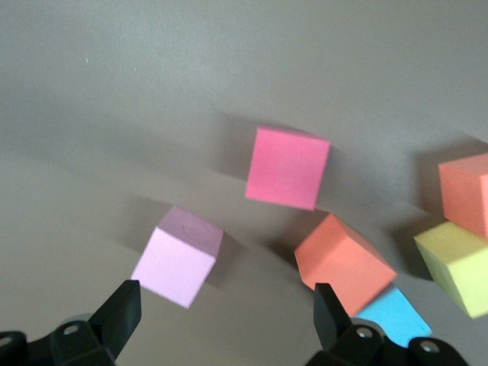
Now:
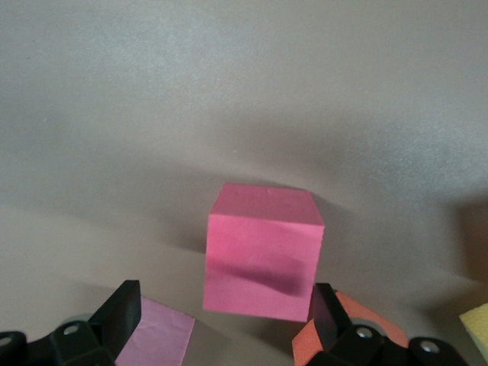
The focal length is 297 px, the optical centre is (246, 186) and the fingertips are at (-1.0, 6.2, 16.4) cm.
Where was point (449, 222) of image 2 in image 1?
[410, 165]
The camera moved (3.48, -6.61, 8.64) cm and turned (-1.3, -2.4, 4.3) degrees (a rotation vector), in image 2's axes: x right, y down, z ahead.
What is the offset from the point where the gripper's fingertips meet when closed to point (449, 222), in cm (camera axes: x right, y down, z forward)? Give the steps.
In image 1: (410, 165)
Lens distortion: small
Without the rotation = (410, 165) rotated by (1.3, 2.4, -4.3) degrees = (425, 145)
Shift in y = 145 - 222 = -77 px
Pixels from centre = 145 - 186 = -41 px
Depth = (focal length * move down - pixels from centre * move ahead) / shift = (297 * (-6.61) - (-41) * 8.64) / (-77) = (-1963.17 - (-354.24)) / (-77) = -1608.93 / (-77) = 20.9 cm
Right of the camera: about 14.5 cm
Down from the camera: about 2.6 cm
Offset = (right, down, depth) - fingertips = (14.5, 2.6, 20.9) - (-1.0, 6.2, 16.4) = (15.5, -3.6, 4.5) cm
Would the fingertips close on that exact spot? no
